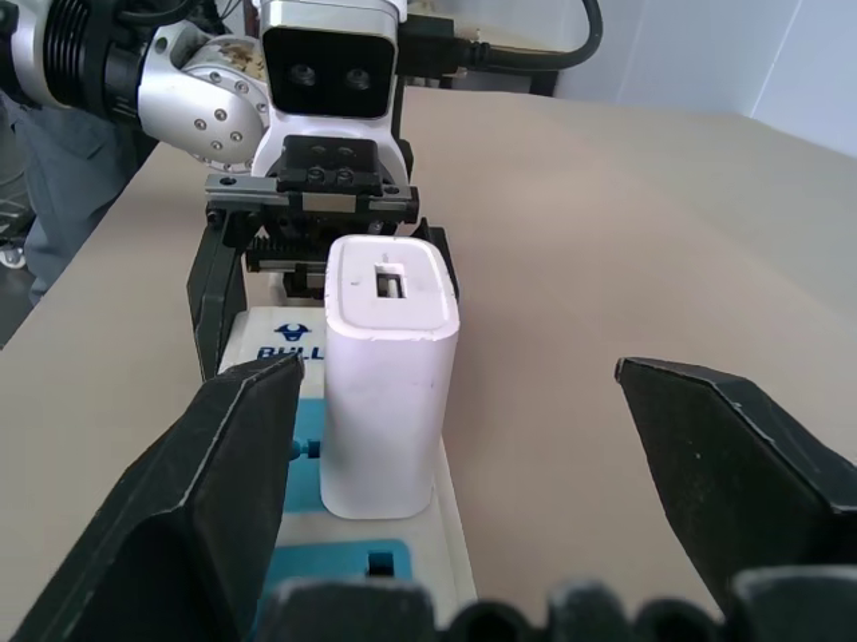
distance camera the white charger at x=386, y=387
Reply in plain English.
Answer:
Measured from the camera, the white charger at x=386, y=387 is 0.092 m away.
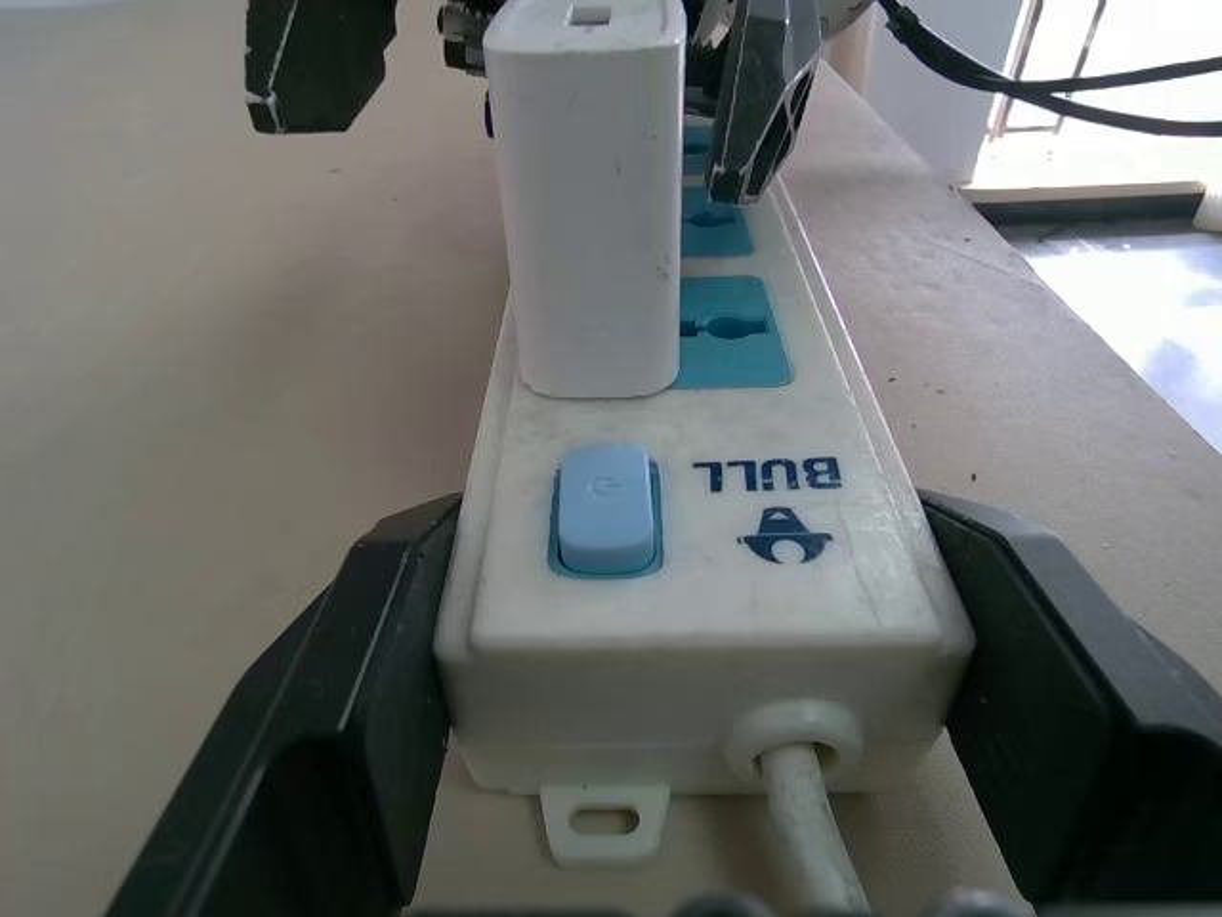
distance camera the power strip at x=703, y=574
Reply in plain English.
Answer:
Measured from the camera, the power strip at x=703, y=574 is 0.084 m away.
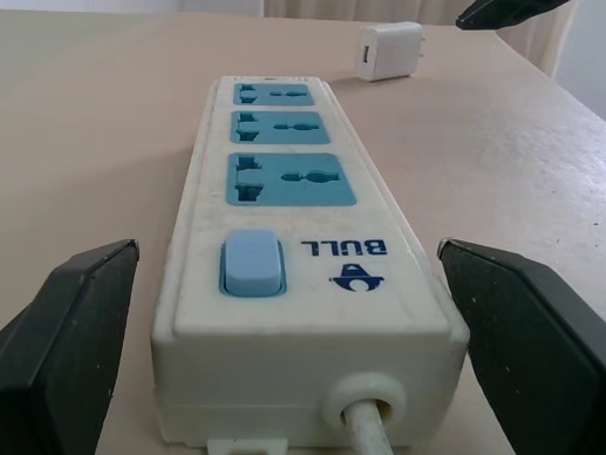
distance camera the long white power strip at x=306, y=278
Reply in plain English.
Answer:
Measured from the camera, the long white power strip at x=306, y=278 is 0.092 m away.
